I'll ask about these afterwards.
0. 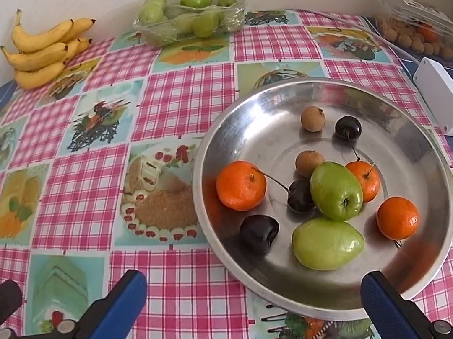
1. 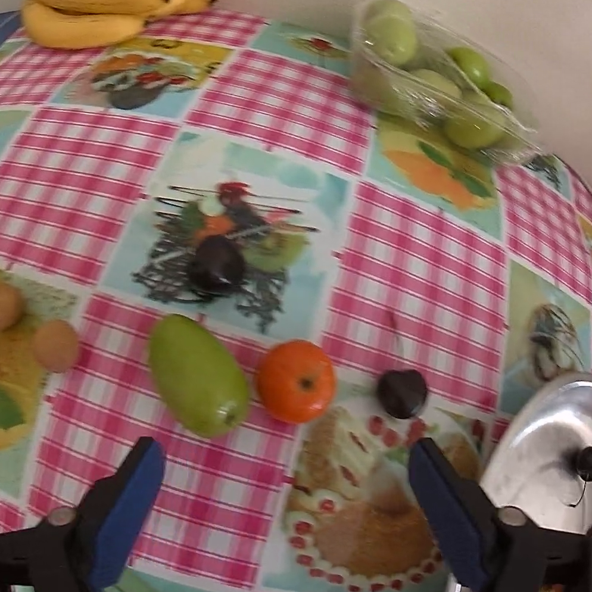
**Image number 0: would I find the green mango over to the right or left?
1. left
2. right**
2

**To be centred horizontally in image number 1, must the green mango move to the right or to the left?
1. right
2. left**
1

